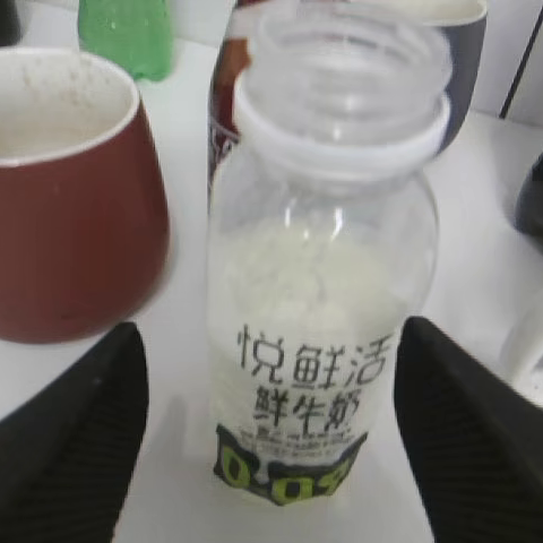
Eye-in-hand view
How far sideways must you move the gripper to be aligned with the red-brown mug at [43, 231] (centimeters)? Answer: 6.9 centimeters to the left
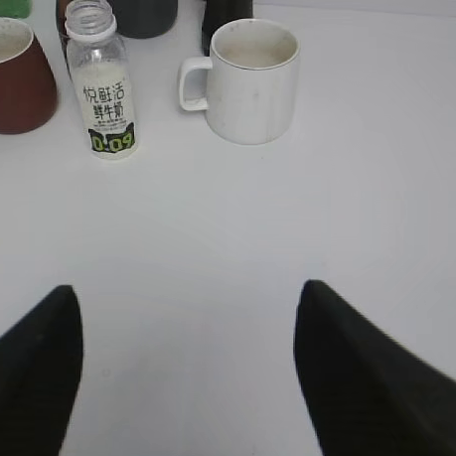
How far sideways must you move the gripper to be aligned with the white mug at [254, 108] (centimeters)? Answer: 6.5 centimeters to the right
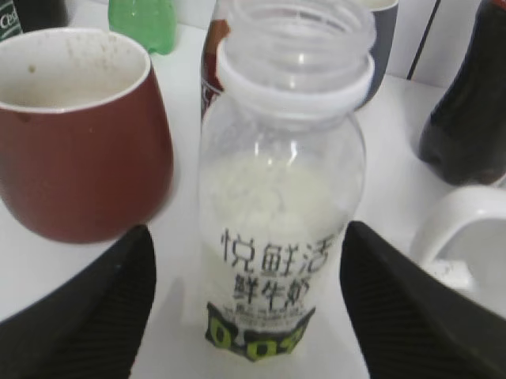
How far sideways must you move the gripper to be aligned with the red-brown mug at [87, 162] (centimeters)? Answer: 6.8 centimeters to the left
